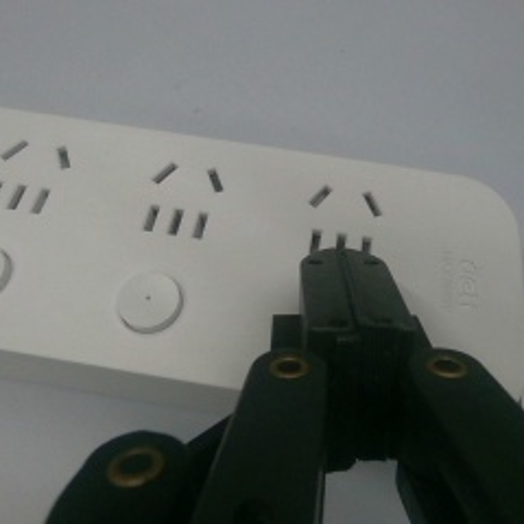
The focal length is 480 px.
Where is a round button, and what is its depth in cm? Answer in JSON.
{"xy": [149, 306], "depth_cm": 10.7}
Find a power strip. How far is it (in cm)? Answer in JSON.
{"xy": [60, 249], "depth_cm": 11.4}
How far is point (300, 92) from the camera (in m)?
0.183
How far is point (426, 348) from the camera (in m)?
0.074
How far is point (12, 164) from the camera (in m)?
0.125
